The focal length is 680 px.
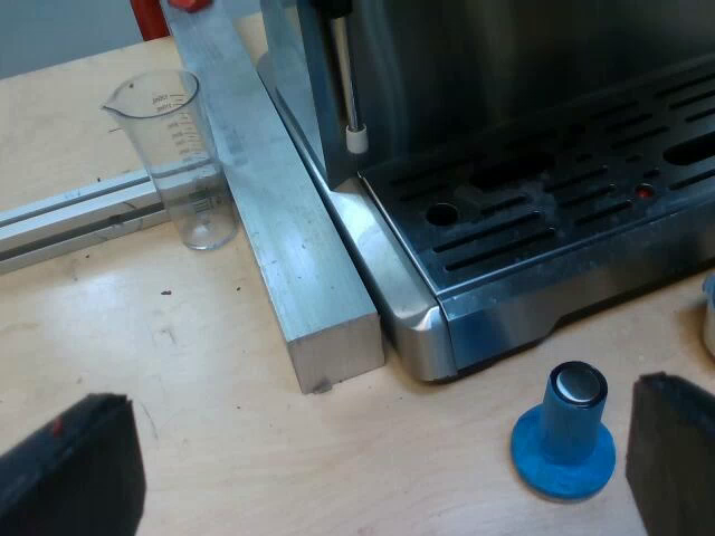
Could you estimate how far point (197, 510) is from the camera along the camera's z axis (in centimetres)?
34.9

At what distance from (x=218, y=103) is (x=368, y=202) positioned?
6.61 inches

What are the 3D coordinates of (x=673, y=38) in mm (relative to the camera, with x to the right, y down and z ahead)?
(200, -161, 445)

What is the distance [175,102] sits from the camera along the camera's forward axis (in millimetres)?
428

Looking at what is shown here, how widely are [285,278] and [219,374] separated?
74mm

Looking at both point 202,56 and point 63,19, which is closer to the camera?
point 202,56

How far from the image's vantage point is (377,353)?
0.38 metres

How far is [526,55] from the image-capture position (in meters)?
0.41

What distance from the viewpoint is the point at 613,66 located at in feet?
1.45

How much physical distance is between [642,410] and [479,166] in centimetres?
31.8

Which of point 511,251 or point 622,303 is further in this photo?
point 622,303

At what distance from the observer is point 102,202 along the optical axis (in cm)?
47.4

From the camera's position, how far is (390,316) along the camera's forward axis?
36.0 cm

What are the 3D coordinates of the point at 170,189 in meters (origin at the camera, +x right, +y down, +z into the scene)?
(-0.125, -0.061, 0.435)

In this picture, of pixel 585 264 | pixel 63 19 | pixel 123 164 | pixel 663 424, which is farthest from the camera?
pixel 63 19

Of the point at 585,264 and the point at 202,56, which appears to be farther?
the point at 202,56

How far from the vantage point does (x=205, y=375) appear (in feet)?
1.33

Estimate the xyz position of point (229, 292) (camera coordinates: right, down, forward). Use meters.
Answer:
(-0.090, 0.005, 0.447)

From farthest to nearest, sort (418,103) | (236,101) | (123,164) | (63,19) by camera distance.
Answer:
(63,19) > (123,164) > (236,101) > (418,103)

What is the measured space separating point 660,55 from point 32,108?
0.52 m

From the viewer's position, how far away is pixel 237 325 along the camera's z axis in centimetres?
42.7

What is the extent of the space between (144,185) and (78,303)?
0.306ft

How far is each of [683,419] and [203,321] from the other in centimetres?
36.4
